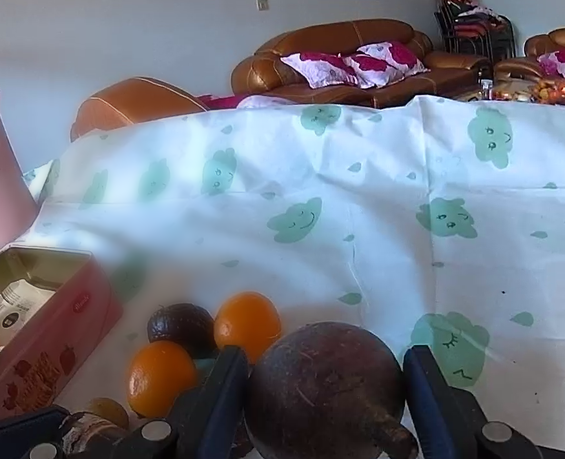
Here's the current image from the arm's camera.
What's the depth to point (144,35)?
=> 7 feet
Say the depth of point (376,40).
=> 10 feet
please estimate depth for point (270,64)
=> 8 feet
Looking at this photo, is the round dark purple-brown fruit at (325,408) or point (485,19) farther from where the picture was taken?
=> point (485,19)
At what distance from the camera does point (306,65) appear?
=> 8 feet
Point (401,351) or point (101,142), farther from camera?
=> point (101,142)
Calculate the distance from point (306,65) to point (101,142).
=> 7 feet
